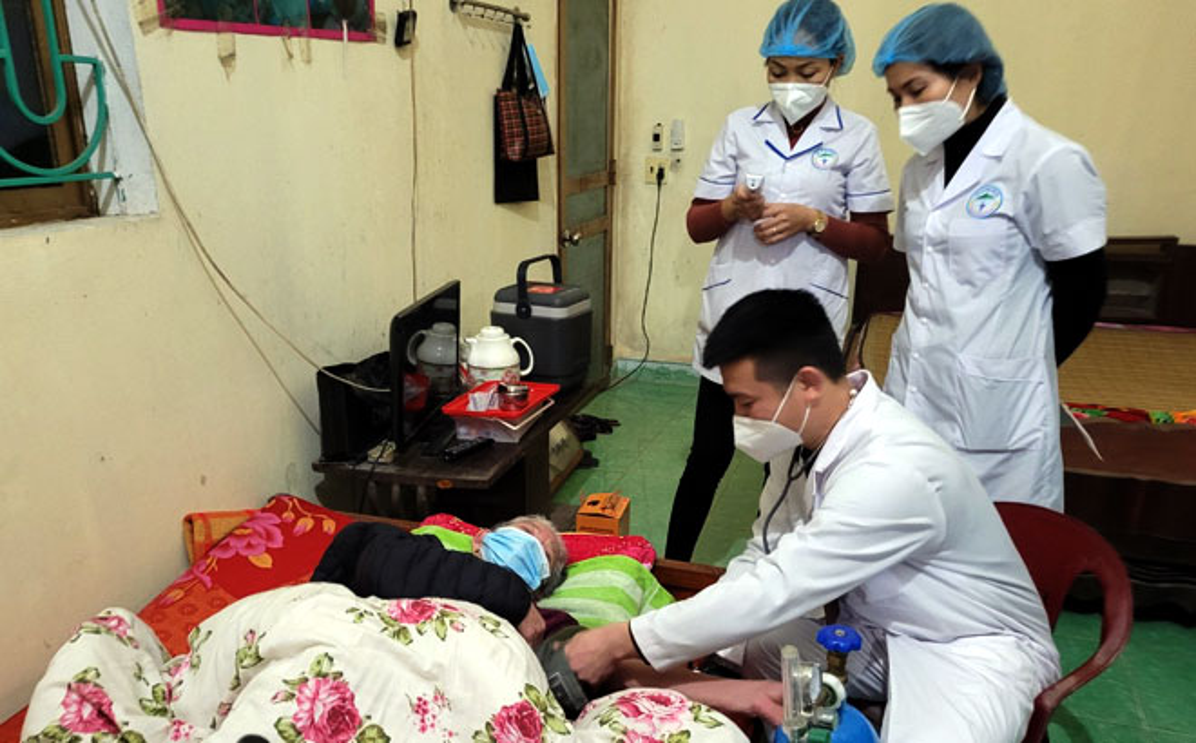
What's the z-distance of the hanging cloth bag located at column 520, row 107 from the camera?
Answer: 3.46 m
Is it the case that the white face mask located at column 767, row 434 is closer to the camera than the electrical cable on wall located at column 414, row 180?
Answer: Yes
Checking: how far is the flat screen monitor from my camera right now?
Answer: 2.70 m
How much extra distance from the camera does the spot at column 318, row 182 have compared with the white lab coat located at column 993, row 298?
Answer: 0.45 m
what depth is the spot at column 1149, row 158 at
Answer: 3.99 m
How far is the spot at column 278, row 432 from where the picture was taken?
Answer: 2.52 m
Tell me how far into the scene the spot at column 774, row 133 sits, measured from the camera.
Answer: 2.63 m
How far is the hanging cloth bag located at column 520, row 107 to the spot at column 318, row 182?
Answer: 1.06 m
